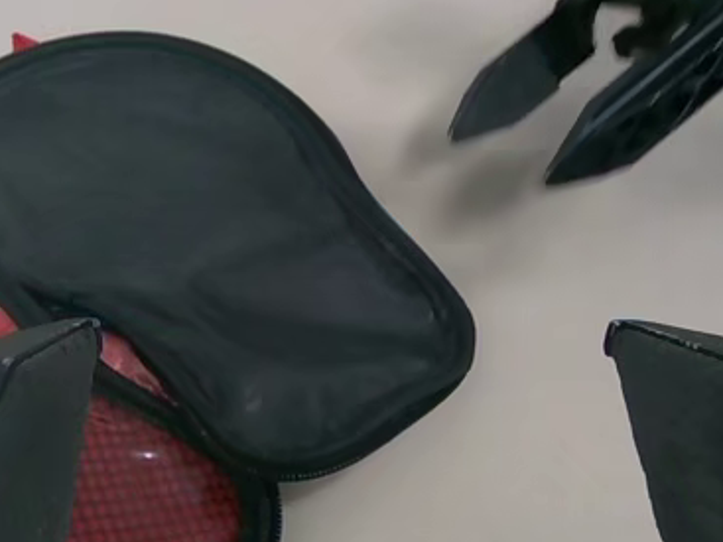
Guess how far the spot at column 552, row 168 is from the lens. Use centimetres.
Maybe 26.0 centimetres.
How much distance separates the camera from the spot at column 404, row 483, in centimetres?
About 25.6 centimetres from the camera.
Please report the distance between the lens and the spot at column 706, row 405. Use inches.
3.3 inches.
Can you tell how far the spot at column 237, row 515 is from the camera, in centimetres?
That's 22.4 centimetres.
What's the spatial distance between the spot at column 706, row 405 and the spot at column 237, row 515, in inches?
Best guess: 6.6 inches.
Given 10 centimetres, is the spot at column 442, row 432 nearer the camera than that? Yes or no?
no
